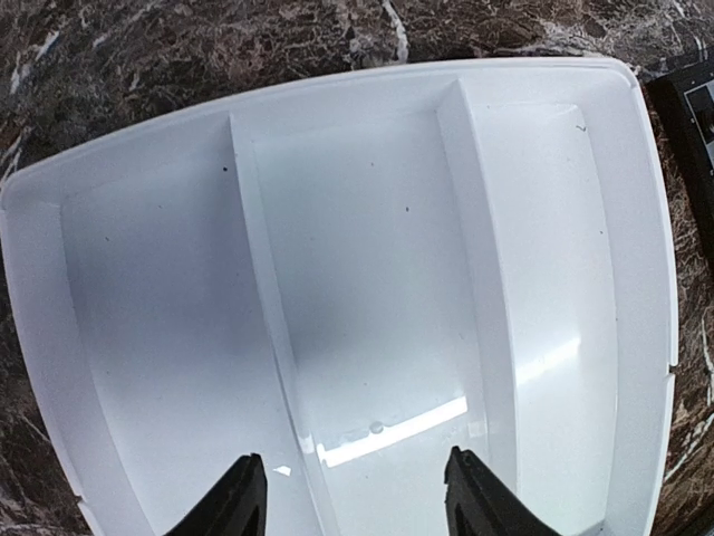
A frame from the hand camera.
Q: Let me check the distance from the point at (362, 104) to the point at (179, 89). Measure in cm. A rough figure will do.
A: Going straight from the point at (362, 104) to the point at (179, 89) covers 9 cm.
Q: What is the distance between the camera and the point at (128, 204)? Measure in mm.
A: From the lens, the point at (128, 204) is about 147 mm away.
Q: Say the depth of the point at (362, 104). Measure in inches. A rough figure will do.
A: In camera coordinates, the point at (362, 104) has a depth of 5 in.
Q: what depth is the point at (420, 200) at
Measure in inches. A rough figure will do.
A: The point at (420, 200) sits 6 in from the camera.
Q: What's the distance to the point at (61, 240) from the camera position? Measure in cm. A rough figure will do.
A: Along the camera's viewing axis, the point at (61, 240) is 15 cm out.
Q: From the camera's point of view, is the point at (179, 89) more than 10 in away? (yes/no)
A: no
